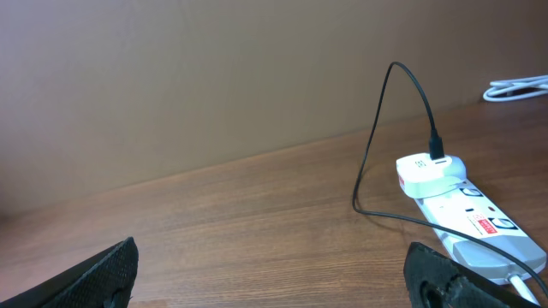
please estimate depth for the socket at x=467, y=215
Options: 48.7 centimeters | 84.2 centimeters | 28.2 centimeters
28.2 centimeters
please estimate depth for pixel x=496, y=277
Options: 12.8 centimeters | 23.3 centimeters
23.3 centimeters
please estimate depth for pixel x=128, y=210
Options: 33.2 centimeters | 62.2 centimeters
62.2 centimeters
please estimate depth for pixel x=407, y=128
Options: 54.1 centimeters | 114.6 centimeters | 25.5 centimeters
54.1 centimeters
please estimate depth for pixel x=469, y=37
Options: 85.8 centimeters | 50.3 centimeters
50.3 centimeters
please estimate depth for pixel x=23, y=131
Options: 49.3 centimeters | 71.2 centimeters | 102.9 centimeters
71.2 centimeters
